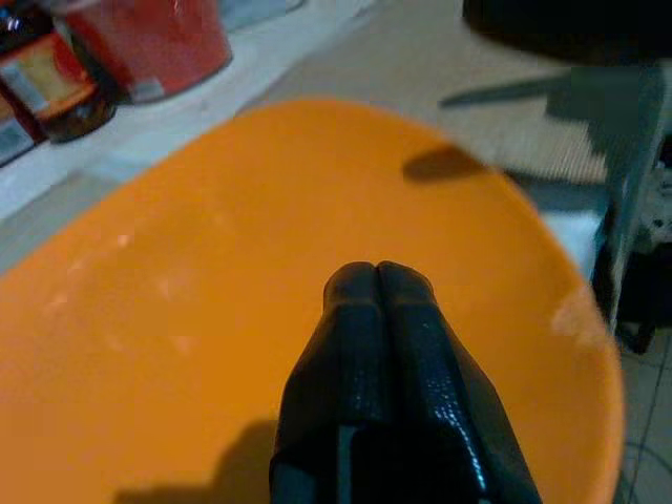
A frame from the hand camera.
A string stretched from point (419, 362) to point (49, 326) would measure 0.175 metres.
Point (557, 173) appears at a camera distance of 0.168 metres.
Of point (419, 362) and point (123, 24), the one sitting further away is point (123, 24).
